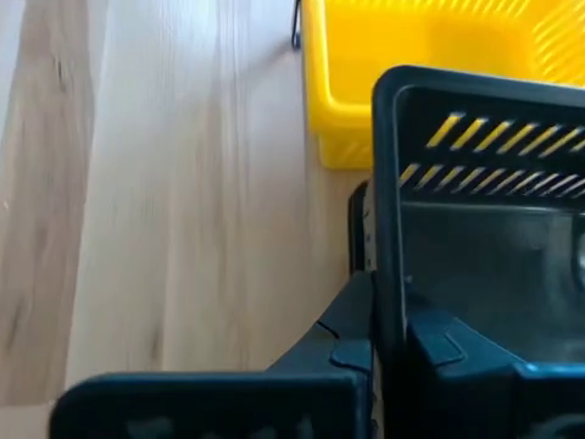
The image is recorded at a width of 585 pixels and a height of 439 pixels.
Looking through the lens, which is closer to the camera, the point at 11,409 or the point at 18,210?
the point at 11,409

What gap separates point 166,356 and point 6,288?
0.085 meters

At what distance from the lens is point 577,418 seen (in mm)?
33

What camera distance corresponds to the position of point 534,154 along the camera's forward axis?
13.0 cm

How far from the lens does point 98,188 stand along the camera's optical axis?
0.232m

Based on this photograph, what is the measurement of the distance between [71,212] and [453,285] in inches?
7.87

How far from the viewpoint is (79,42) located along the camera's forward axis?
254 mm

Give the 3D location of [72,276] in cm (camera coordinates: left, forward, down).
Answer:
(11.3, 21.8, 2.9)

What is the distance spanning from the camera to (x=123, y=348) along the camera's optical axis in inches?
8.33

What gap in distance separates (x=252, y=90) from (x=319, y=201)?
85mm

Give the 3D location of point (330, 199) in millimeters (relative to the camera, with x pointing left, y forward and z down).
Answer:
(-25, 247, -13)

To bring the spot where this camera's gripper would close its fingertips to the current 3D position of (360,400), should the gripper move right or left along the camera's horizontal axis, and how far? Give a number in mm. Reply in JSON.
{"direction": "left", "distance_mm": 17}

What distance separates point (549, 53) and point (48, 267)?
326 millimetres

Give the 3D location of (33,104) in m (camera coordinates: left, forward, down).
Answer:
(0.145, 0.240, -0.065)

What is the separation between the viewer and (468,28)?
27.6 cm

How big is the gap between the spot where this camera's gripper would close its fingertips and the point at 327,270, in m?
0.128

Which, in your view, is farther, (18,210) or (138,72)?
(138,72)

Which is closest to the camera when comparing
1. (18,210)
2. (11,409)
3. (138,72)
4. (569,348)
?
(569,348)

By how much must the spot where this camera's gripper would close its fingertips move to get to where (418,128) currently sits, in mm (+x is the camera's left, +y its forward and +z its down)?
(-15, 9, -46)

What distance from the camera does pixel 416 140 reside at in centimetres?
12.3

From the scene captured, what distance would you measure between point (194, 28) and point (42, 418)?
0.235 metres

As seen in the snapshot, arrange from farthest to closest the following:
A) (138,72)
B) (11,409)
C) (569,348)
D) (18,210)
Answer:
1. (138,72)
2. (18,210)
3. (11,409)
4. (569,348)

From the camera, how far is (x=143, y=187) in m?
0.235

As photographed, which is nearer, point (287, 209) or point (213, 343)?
point (213, 343)

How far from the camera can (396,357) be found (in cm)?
7.4

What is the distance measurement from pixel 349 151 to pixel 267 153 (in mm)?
54

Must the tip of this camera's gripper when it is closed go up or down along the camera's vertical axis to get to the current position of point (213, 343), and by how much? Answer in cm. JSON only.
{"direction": "down", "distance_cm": 4.7}
